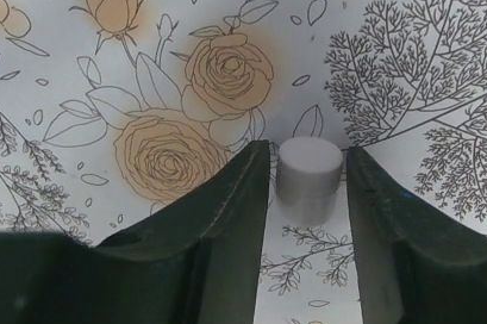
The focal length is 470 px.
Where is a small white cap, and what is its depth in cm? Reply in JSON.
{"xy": [311, 161], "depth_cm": 14.2}
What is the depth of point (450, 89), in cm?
13.8
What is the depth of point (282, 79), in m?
0.14
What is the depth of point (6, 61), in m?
0.15
